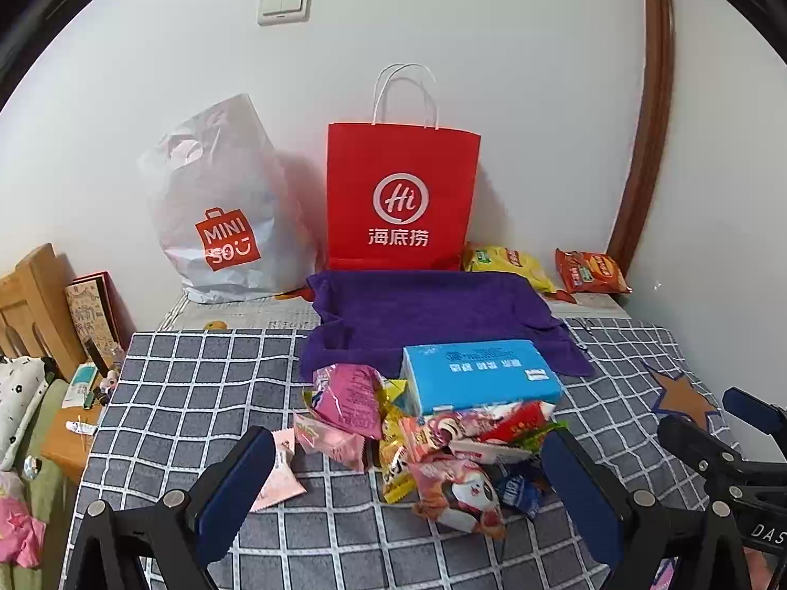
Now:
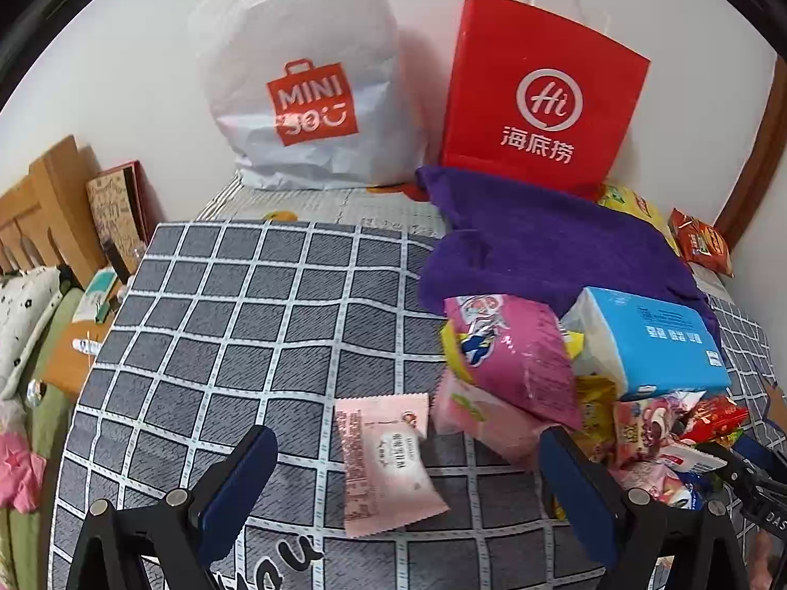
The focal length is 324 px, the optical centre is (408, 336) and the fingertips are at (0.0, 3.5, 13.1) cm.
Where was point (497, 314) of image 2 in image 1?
[331, 377]
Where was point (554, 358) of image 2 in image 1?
[363, 397]
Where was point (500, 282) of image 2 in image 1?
[348, 355]
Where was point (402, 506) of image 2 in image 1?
[278, 490]
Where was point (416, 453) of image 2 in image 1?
[284, 460]
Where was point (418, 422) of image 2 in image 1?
[290, 445]
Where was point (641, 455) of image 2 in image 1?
[436, 452]
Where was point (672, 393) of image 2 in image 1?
[476, 408]
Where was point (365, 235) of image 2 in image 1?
[268, 335]
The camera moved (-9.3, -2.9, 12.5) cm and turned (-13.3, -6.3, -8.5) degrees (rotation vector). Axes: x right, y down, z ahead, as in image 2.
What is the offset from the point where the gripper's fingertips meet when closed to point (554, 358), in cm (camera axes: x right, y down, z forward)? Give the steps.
Match in image 1: (363, 397)
Lens distortion: too large to triangulate
Depth by eye ≈ 16.6 cm
Right of the camera ≈ 8.0 cm
Down from the camera ≈ 1.2 cm
From the fingertips = (right, down, depth) - fingertips = (8.0, 1.2, 16.6) - (0.0, 3.5, 13.1) = (8.0, -2.3, 3.5) cm
Between the fingers? no
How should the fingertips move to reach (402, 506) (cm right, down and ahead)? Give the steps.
Match in image 1: (278, 490)
Lens distortion: too large to triangulate
Depth by eye ≈ 14.6 cm
Right of the camera ≈ -0.3 cm
Down from the camera ≈ 8.5 cm
From the fingertips = (right, down, depth) - fingertips = (-0.3, 8.5, 14.6) - (0.0, 3.5, 13.1) = (-0.3, 5.0, 1.5) cm
Between the fingers? no
